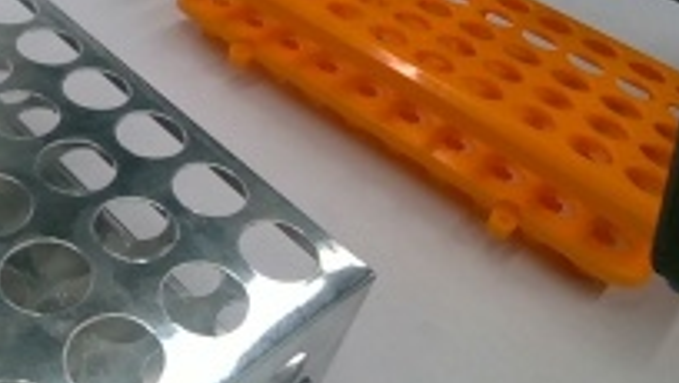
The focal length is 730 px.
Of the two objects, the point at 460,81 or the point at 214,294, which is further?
the point at 460,81

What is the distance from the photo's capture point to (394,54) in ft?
0.980

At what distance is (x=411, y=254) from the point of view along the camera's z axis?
290 millimetres

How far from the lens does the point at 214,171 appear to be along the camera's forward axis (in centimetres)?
18.2

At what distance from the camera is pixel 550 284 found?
0.301 meters

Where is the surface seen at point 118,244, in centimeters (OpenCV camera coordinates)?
(-4.8, 1.2, 15.5)

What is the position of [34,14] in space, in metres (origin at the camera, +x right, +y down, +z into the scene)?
(-0.094, -0.054, 0.208)

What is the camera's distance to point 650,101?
0.330m

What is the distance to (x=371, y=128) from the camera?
315 millimetres

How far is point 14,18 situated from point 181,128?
0.067 m

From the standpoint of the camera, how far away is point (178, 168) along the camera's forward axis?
17.8 centimetres

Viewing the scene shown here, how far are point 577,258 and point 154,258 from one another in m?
0.187

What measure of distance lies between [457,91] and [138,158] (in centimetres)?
15.2

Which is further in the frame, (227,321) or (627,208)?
(627,208)

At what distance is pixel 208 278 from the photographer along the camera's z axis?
0.157 m

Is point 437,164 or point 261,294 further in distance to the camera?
point 437,164

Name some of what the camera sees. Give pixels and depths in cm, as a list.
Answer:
- metal rack (68, 218): 15.5 cm

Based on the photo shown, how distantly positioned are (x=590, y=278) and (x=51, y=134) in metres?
0.223
